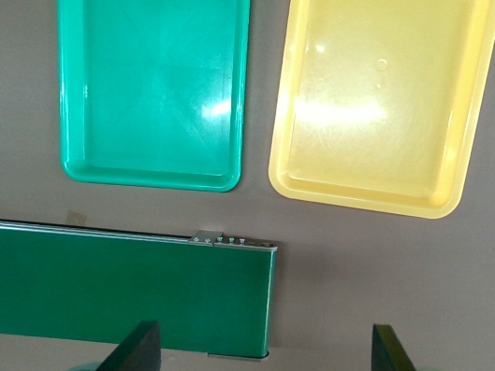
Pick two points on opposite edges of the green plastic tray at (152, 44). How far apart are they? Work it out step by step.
Real size ~ 25.2 cm
Edges: (60, 82), (244, 82)
Size in the image = 244 - 60 = 184 px
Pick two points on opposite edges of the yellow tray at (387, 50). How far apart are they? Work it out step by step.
Real size ~ 26.3 cm
Edges: (281, 71), (481, 98)
Size in the image = sqrt((481 - 281)**2 + (98 - 71)**2) = 202 px
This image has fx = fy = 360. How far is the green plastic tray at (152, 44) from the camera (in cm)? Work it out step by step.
Depth = focal length * real size / size in the image = 360 * 25.2 / 184 = 49.3 cm
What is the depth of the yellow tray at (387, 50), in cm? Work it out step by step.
Depth = focal length * real size / size in the image = 360 * 26.3 / 202 = 46.9 cm
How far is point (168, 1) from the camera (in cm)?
48.9
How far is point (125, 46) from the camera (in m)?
0.499
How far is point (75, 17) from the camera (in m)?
0.488
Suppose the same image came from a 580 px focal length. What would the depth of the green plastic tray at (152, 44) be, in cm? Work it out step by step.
Depth = focal length * real size / size in the image = 580 * 25.2 / 184 = 79.4 cm
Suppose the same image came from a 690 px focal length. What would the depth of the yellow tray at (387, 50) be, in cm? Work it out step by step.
Depth = focal length * real size / size in the image = 690 * 26.3 / 202 = 89.8 cm
